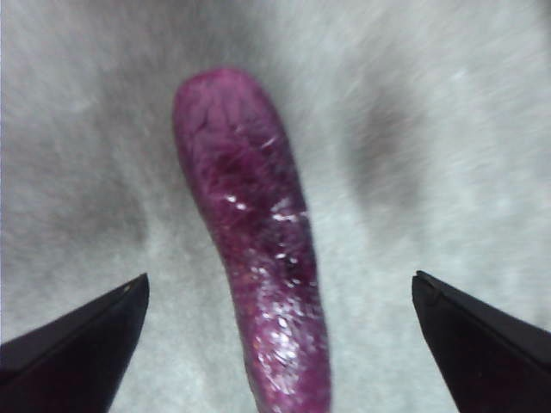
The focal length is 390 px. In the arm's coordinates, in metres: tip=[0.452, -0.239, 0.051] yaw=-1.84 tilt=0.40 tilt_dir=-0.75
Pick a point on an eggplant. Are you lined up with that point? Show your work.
Eggplant: at (259, 249)
Going straight down, the gripper lands at: (281, 285)
Error right in the picture: about -0.008 m
Error up in the picture: about 0.013 m
Picture right, in the arm's axes = (cos(yaw), sin(yaw)) = (cos(-1.84), sin(-1.84)) = (-0.266, -0.964)
Picture up, in the arm's axes = (-sin(yaw), cos(yaw)) = (0.964, -0.266)
Move = error right * picture right + error up * picture up = -0.008 * (-0.266, -0.964) + 0.013 * (0.964, -0.266) = (0.015, 0.004) m
Goal = tip + move = (0.452, -0.239) + (0.015, 0.004) = (0.467, -0.235) m
Distance to move = sqrt(0.015^2 + 0.004^2) = 0.016 m
Lined up (within 0.02 m)? 0.016 < 0.02, so yes
